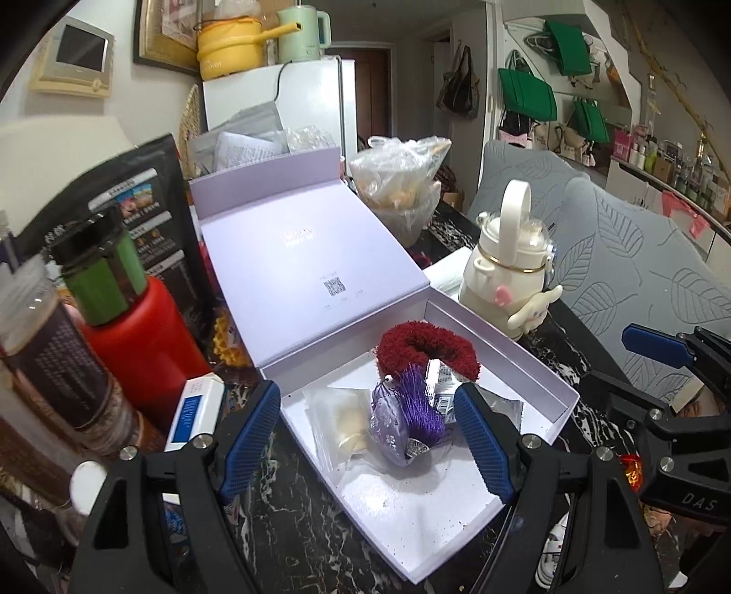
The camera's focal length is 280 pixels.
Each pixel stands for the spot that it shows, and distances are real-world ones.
Kindly provide the distance between the point at (469,102) and the point at (563,185). -> 153.9 centimetres
Does the point at (240,437) fall at a range of less than 18 centimetres from the camera? -> Yes
what is distance of the point at (563,185) to the camera -> 58.0 centimetres
Out of the point at (333,136) and the point at (469,102), which is closer in? -> The point at (333,136)
